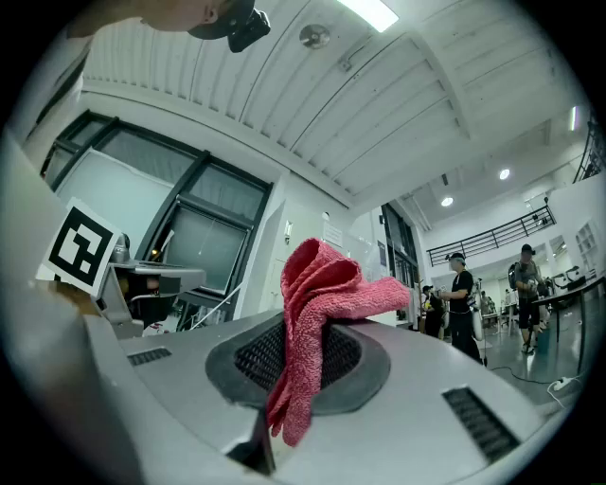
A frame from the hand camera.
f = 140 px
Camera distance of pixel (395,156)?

Roughly 1.47 metres.

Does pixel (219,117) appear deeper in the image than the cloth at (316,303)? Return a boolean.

True

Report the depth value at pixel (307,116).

Roughly 1.26 metres.

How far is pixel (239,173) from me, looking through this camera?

Roughly 1.70 metres.

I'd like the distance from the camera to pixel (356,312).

Roughly 0.08 metres.

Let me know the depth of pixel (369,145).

Roughly 1.43 metres.

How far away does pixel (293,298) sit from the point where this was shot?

Roughly 0.08 metres.

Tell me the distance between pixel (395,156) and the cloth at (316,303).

Roughly 2.11 metres.

